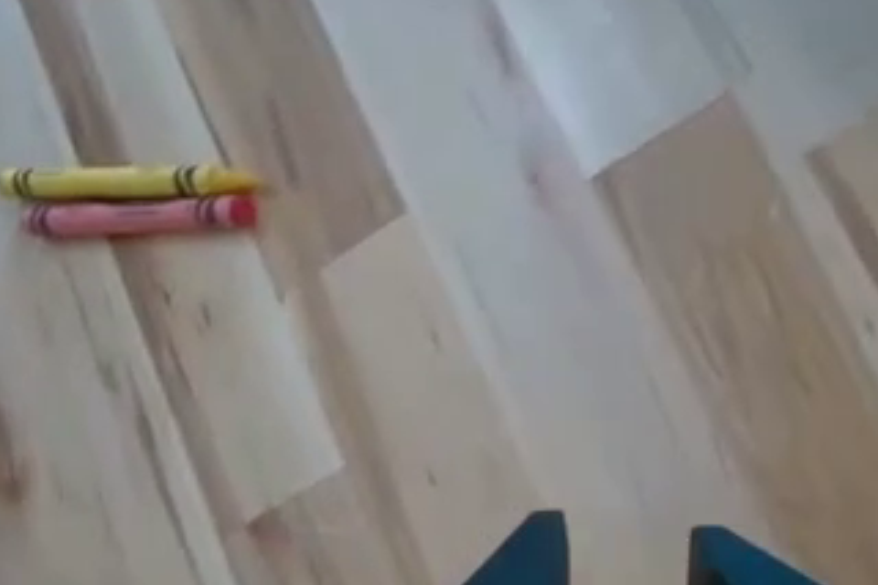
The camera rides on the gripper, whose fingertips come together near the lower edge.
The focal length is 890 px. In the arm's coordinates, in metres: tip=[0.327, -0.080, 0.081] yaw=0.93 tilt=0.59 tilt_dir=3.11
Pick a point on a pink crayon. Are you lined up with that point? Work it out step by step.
Pink crayon: at (83, 221)
Spot straight below the gripper: (761, 534)
Gap right in the image ≈ -0.188 m
Gap up in the image ≈ 0.087 m
Image right, in the arm's axes = (cos(yaw), sin(yaw)) = (cos(0.93), sin(0.93)) = (0.598, 0.802)
Image up, in the arm's axes = (-sin(yaw), cos(yaw)) = (-0.802, 0.598)
Move = gap right * image right + gap up * image up = -0.188 * (0.598, 0.802) + 0.087 * (-0.802, 0.598) = (-0.182, -0.099) m
Target = tip + move = (0.327, -0.080) + (-0.182, -0.099) = (0.145, -0.179) m
Length of the move = sqrt((-0.182)^2 + (-0.099)^2) = 0.207 m
Lined up (within 0.02 m)? 0.207 >= 0.02, so no
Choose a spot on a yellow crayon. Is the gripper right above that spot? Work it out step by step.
Yellow crayon: at (198, 179)
Spot straight below the gripper: (761, 534)
Gap right in the image ≈ -0.146 m
Gap up in the image ≈ 0.093 m
Image right, in the arm's axes = (cos(yaw), sin(yaw)) = (cos(0.93), sin(0.93)) = (0.598, 0.802)
Image up, in the arm's axes = (-sin(yaw), cos(yaw)) = (-0.802, 0.598)
Move = gap right * image right + gap up * image up = -0.146 * (0.598, 0.802) + 0.093 * (-0.802, 0.598) = (-0.162, -0.061) m
Target = tip + move = (0.327, -0.080) + (-0.162, -0.061) = (0.165, -0.141) m
Length of the move = sqrt((-0.162)^2 + (-0.061)^2) = 0.173 m
Lined up (within 0.02 m)? 0.173 >= 0.02, so no
